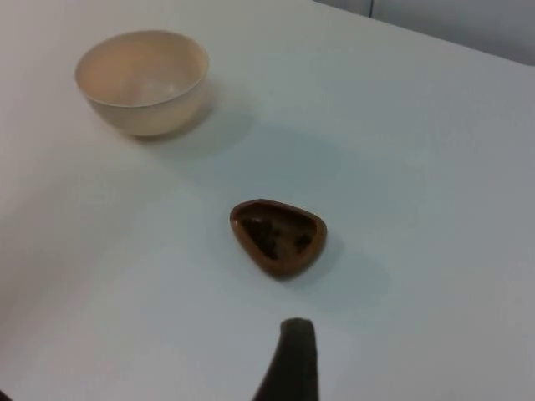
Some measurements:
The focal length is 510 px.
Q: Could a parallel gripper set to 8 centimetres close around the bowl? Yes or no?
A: no
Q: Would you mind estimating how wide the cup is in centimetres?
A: I'd put it at 8.7 centimetres.
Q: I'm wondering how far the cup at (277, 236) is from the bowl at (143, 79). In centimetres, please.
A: It comes to 28.7 centimetres.
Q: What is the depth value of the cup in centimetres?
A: Its depth is about 47.9 centimetres.
